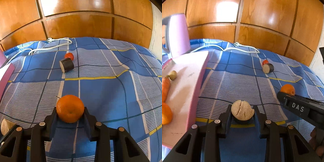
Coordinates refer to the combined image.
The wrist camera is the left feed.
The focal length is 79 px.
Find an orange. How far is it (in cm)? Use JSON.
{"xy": [70, 108], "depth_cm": 9.7}
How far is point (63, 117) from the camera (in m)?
0.099
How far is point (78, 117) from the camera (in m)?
0.098
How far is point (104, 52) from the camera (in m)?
0.247
